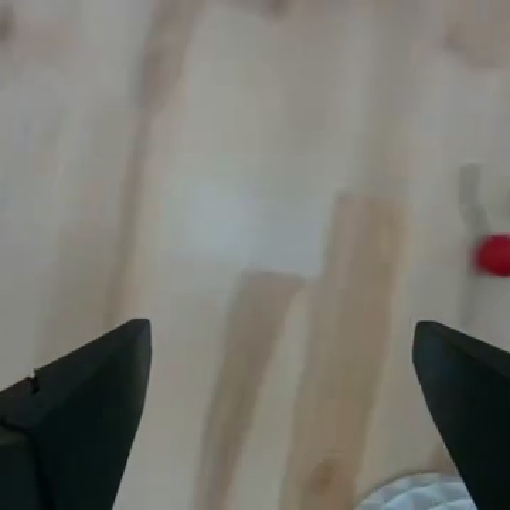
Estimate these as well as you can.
How far in the gripper's pointing direction does the red berry near column 499, row 252 lie beyond the fingertips, in mm? Roughly is fine. Write numbers in words.
=> one hundred thirty-six millimetres
The red berry near column 499, row 252, left or right of the fingertips, and how much, in mm? Roughly is fine. Write numbers in words.
=> right: one hundred twenty-eight millimetres
